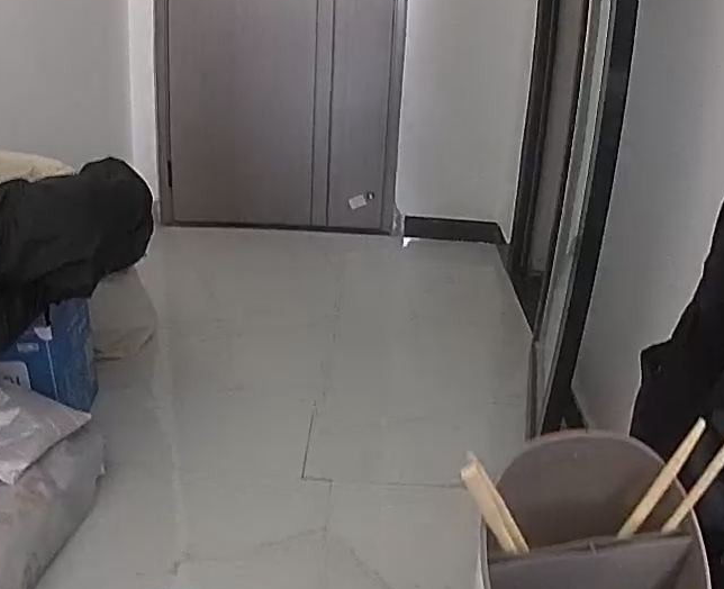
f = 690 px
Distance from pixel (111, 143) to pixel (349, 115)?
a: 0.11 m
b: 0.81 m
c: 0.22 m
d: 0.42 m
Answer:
b
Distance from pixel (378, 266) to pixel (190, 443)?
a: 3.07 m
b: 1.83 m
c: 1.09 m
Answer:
c
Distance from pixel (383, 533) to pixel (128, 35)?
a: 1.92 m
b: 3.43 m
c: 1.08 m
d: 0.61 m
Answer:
a
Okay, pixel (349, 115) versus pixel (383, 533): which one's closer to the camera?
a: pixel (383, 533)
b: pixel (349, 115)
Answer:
a
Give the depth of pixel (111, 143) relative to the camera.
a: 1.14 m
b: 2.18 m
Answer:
b
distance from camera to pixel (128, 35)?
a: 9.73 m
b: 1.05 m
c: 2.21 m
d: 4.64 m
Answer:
c
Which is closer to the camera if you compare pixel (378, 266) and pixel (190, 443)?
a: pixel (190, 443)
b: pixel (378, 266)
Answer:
a
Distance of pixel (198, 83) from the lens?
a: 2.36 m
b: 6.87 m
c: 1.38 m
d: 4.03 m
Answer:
a
